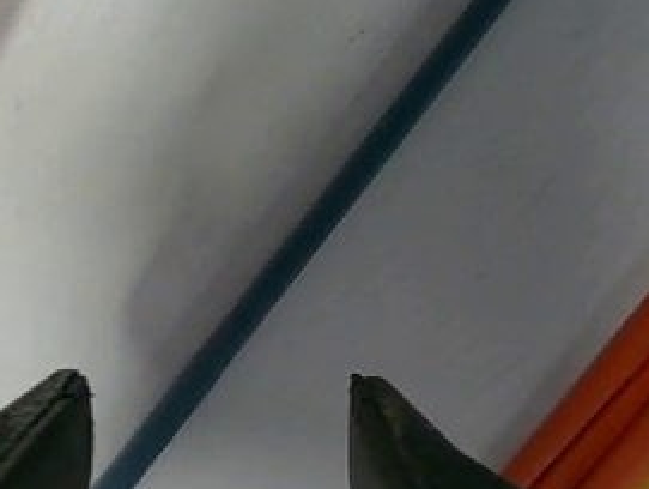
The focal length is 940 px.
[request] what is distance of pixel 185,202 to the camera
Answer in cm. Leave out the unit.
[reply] 15.4
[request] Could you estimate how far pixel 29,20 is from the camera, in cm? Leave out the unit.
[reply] 13.9
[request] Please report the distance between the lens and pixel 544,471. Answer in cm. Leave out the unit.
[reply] 17.6
